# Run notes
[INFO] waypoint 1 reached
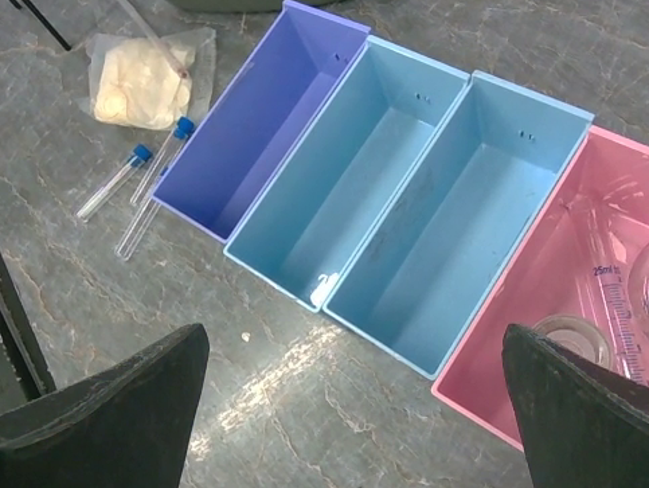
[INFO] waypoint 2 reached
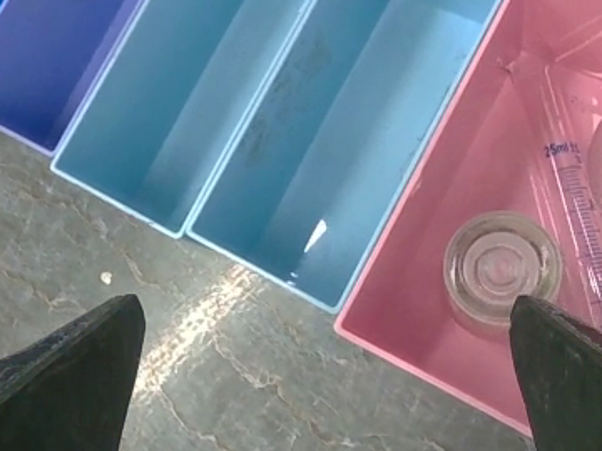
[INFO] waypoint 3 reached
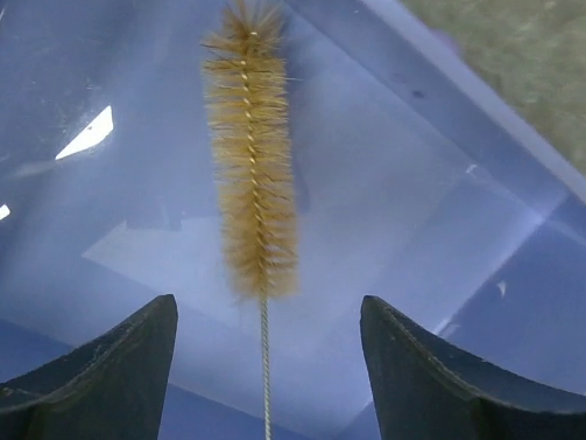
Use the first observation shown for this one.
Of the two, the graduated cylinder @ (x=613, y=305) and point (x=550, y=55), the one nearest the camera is the graduated cylinder @ (x=613, y=305).
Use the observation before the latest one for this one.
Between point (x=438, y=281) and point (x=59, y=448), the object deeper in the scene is point (x=438, y=281).
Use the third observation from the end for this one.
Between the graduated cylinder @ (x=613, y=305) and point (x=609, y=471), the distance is 23.3cm.
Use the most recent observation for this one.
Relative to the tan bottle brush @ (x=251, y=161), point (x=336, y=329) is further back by 5.5cm.
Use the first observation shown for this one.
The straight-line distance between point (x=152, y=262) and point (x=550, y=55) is 34.3cm.
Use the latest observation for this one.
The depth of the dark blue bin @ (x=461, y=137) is 17.8cm.
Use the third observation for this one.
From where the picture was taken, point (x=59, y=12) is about 13.9cm away.
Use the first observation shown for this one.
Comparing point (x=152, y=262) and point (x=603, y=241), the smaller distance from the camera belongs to point (x=603, y=241).
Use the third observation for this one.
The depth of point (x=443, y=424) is 7.8cm.
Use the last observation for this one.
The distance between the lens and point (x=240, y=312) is 20.0cm.
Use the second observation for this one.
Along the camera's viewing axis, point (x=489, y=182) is 30.9cm out.
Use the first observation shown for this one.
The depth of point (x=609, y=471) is 8.3cm.
